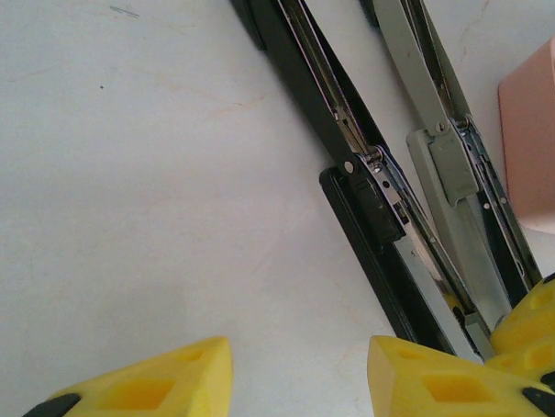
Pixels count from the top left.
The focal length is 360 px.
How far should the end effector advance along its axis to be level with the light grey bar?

5.0 inches.

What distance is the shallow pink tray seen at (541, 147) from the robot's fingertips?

8.2 inches.

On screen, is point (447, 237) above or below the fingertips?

Above.

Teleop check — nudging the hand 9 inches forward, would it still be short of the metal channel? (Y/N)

N.

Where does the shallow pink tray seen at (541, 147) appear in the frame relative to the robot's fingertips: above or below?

Above.

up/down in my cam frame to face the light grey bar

Up.

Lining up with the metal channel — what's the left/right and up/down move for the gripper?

Right: 1.7 inches, up: 0.3 inches.

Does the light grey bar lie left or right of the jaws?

Right.

